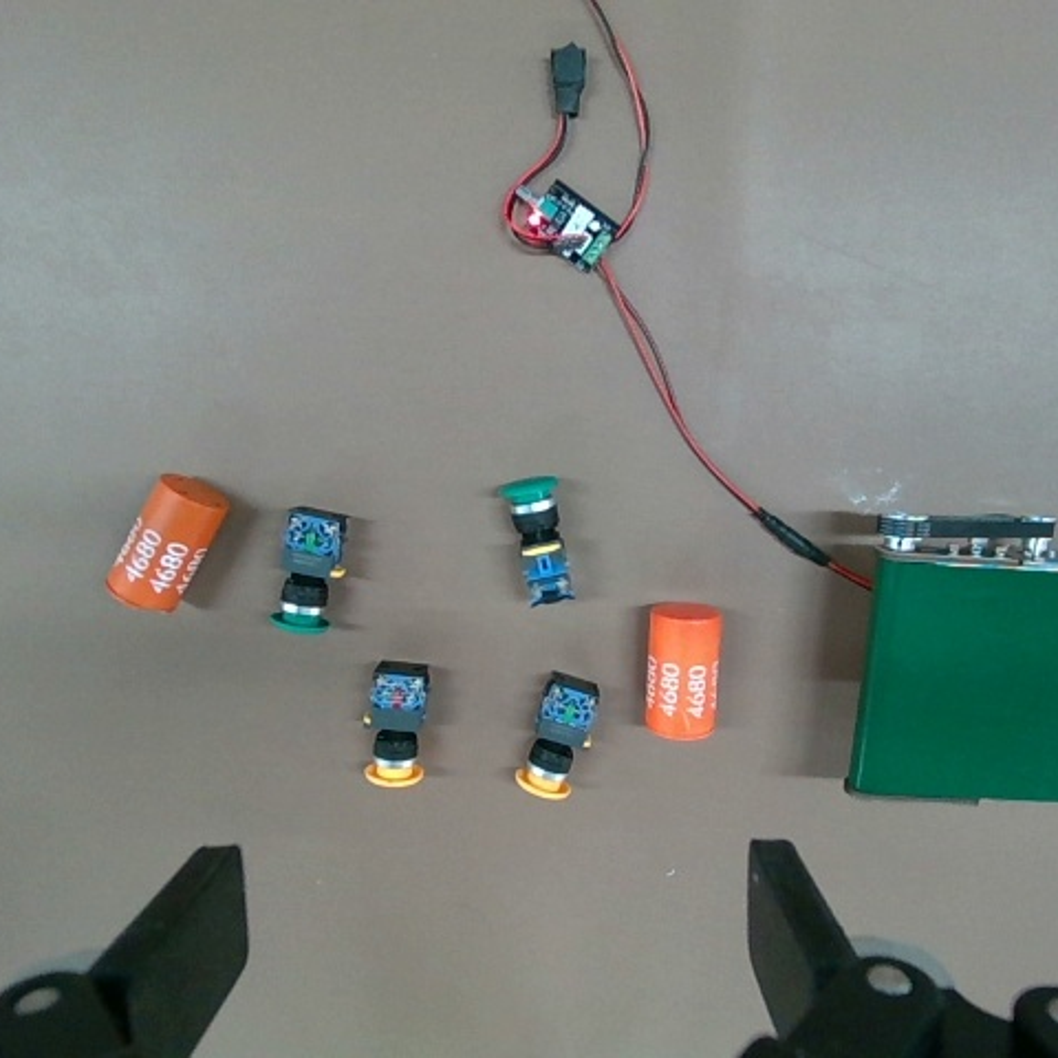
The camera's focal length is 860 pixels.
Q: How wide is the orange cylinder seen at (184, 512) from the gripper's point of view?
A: 4.5 centimetres
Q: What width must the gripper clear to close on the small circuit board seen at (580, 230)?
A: 3.4 centimetres
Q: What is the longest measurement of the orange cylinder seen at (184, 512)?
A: 8.6 centimetres
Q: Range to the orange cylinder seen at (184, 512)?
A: 52.0 centimetres
